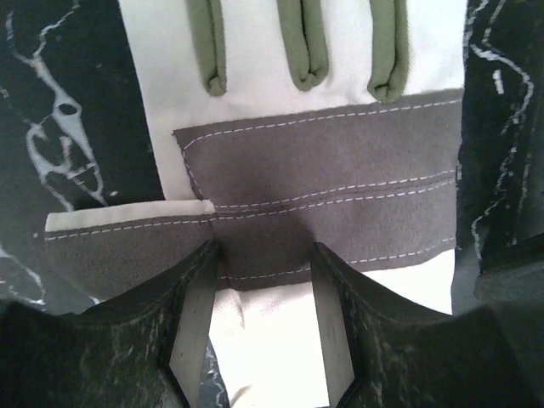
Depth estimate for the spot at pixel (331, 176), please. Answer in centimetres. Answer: roughly 14.7 cm
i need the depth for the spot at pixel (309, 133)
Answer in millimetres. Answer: roughly 142 mm
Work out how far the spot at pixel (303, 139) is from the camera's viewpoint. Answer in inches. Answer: roughly 5.6 in
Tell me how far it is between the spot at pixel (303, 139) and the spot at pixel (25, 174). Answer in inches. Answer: roughly 4.6 in
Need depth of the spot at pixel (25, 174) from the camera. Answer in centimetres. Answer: roughly 13.8 cm
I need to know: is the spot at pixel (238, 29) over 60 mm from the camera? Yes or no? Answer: yes
